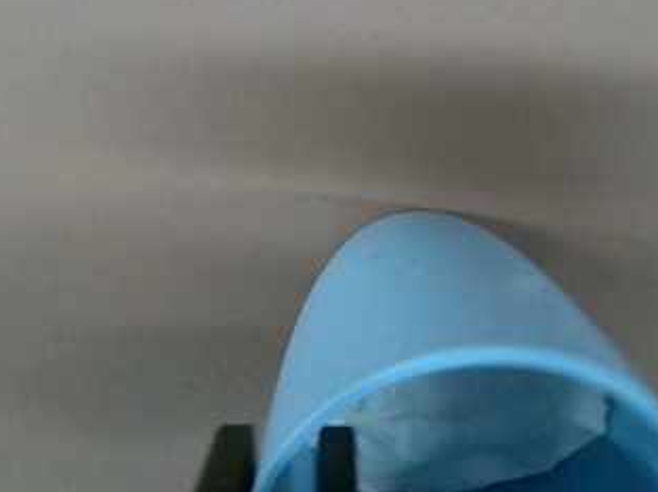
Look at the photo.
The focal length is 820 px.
Locate the blue cup with one point. -> column 453, row 347
